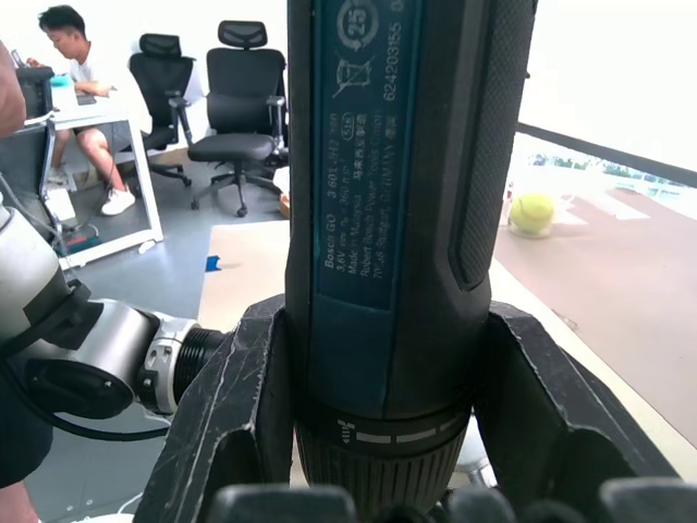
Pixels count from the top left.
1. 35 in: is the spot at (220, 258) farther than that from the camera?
Nope.
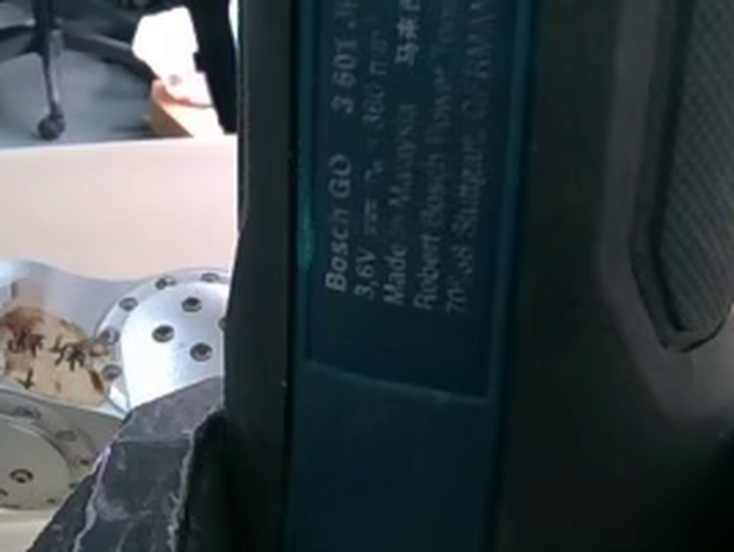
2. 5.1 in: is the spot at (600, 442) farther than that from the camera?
Nope.
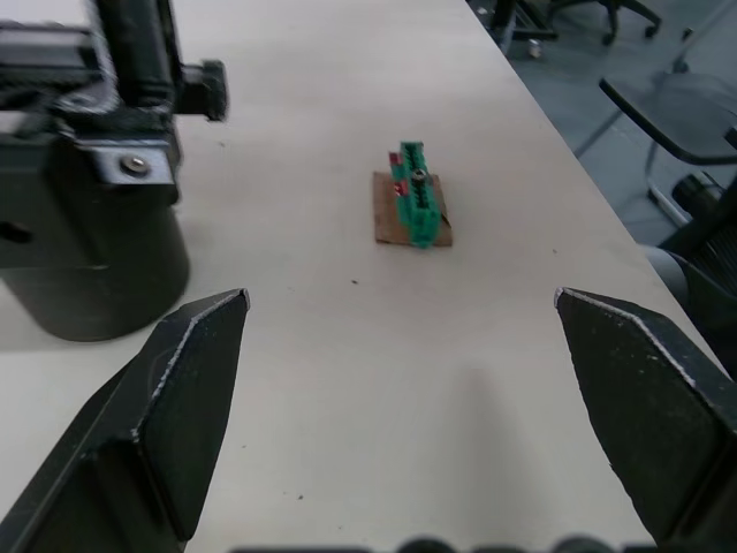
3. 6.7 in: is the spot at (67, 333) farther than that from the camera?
Nope.
